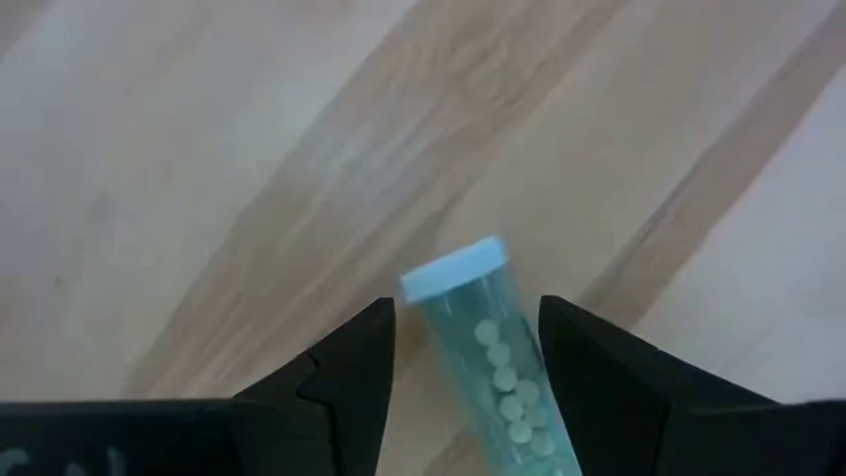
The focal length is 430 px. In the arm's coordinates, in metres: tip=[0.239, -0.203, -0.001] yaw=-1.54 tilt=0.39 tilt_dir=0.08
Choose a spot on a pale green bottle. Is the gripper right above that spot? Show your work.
Pale green bottle: pixel (496, 357)
Spot straight below the gripper: (464, 312)
Offset right in the image ≈ 0.009 m
Offset up in the image ≈ -0.012 m
Image right, in the arm's axes = (cos(yaw), sin(yaw)) = (cos(-1.54), sin(-1.54)) = (0.031, -1.000)
Image up, in the arm's axes = (-sin(yaw), cos(yaw)) = (1.000, 0.031)
Move = offset right · image right + offset up · image up = 0.009 · (0.031, -1.000) + (-0.012) · (1.000, 0.031) = (-0.012, -0.009) m
Goal = tip + move = (0.239, -0.203) + (-0.012, -0.009) = (0.227, -0.212) m
Distance to move = √((-0.012)² + (-0.009)²) = 0.015 m
Lined up (within 0.02 m)? 0.015 < 0.02, so yes
